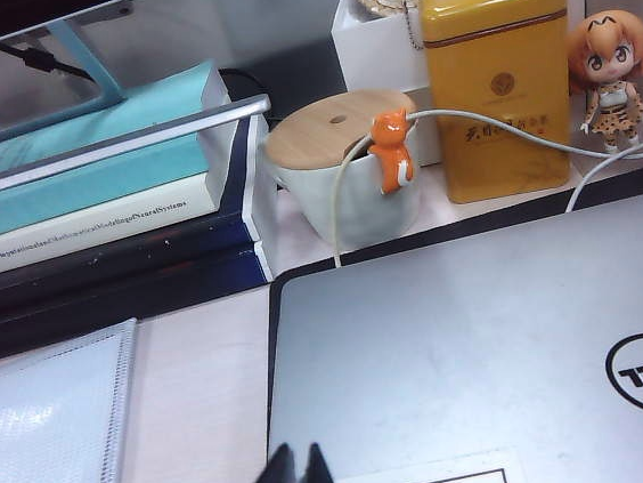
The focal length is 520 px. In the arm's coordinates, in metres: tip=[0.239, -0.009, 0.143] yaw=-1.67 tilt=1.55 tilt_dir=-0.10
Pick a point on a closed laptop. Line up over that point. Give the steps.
Closed laptop: at (494, 354)
Where the gripper would land: below the image
Error right in the image ~ 0.047 m
Error up in the image ~ 0.108 m
Image right, in the arm's axes = (cos(yaw), sin(yaw)) = (cos(-1.67), sin(-1.67)) = (-0.099, -0.995)
Image up, in the arm's axes = (-sin(yaw), cos(yaw)) = (0.995, -0.099)
Move = error right * image right + error up * image up = 0.047 * (-0.099, -0.995) + 0.108 * (0.995, -0.099) = (0.103, -0.057) m
Target = tip + move = (0.239, -0.009) + (0.103, -0.057) = (0.342, -0.066) m
Length of the move = sqrt(0.103**2 + (-0.057)**2) = 0.118 m
Lined up already (within 0.02 m)? 0.118 >= 0.02, so no
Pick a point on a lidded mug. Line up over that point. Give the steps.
Lidded mug: at (350, 172)
Where the gripper would land: below the image
Error right in the image ~ -0.008 m
Error up in the image ~ 0.226 m
Image right, in the arm's axes = (cos(yaw), sin(yaw)) = (cos(-1.67), sin(-1.67)) = (-0.099, -0.995)
Image up, in the arm's axes = (-sin(yaw), cos(yaw)) = (0.995, -0.099)
Move = error right * image right + error up * image up = -0.008 * (-0.099, -0.995) + 0.226 * (0.995, -0.099) = (0.226, -0.014) m
Target = tip + move = (0.239, -0.009) + (0.226, -0.014) = (0.465, -0.023) m
Length of the move = sqrt(0.226**2 + (-0.014)**2) = 0.226 m
Lined up already (within 0.02 m)? 0.226 >= 0.02, so no
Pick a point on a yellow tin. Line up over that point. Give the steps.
Yellow tin: at (494, 90)
Where the gripper would land: below the image
Error right in the image ~ 0.087 m
Error up in the image ~ 0.265 m
Image right, in the arm's axes = (cos(yaw), sin(yaw)) = (cos(-1.67), sin(-1.67)) = (-0.099, -0.995)
Image up, in the arm's axes = (-sin(yaw), cos(yaw)) = (0.995, -0.099)
Move = error right * image right + error up * image up = 0.087 * (-0.099, -0.995) + 0.265 * (0.995, -0.099) = (0.255, -0.113) m
Target = tip + move = (0.239, -0.009) + (0.255, -0.113) = (0.494, -0.122) m
Length of the move = sqrt(0.255**2 + (-0.113)**2) = 0.279 m
Lined up already (within 0.02 m)? 0.279 >= 0.02, so no
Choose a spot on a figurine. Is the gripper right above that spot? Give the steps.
Figurine: at (613, 72)
Where the gripper would land: below the image
Error right in the image ~ 0.164 m
Error up in the image ~ 0.281 m
Image right, in the arm's axes = (cos(yaw), sin(yaw)) = (cos(-1.67), sin(-1.67)) = (-0.099, -0.995)
Image up, in the arm's axes = (-sin(yaw), cos(yaw)) = (0.995, -0.099)
Move = error right * image right + error up * image up = 0.164 * (-0.099, -0.995) + 0.281 * (0.995, -0.099) = (0.263, -0.191) m
Target = tip + move = (0.239, -0.009) + (0.263, -0.191) = (0.502, -0.200) m
Length of the move = sqrt(0.263**2 + (-0.191)**2) = 0.325 m
Lined up (within 0.02 m)? 0.325 >= 0.02, so no
